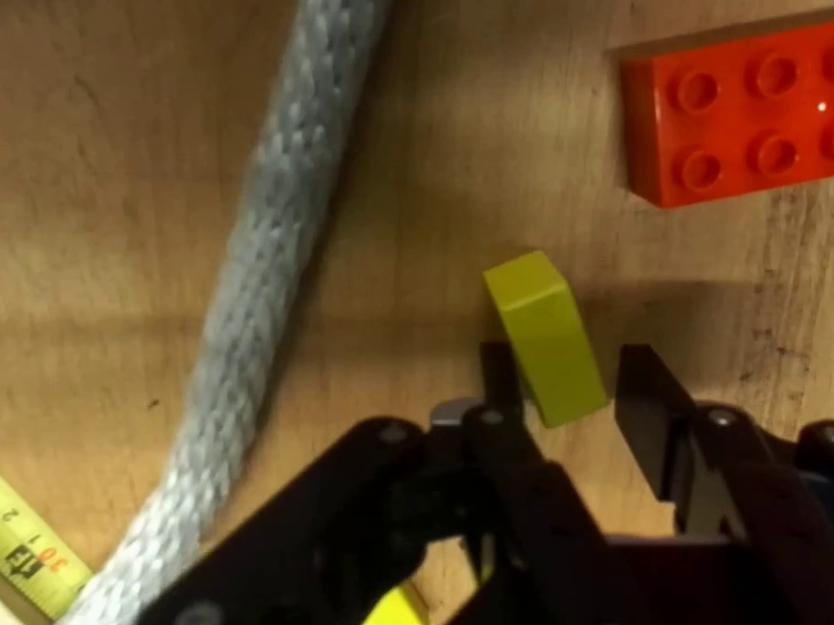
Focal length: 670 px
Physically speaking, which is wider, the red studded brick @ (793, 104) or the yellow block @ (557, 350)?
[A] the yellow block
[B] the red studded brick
[B] the red studded brick
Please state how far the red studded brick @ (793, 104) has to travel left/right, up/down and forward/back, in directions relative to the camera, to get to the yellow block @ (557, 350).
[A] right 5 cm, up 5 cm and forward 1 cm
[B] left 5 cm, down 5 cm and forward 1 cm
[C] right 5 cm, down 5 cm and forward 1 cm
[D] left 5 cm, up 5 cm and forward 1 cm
[B] left 5 cm, down 5 cm and forward 1 cm
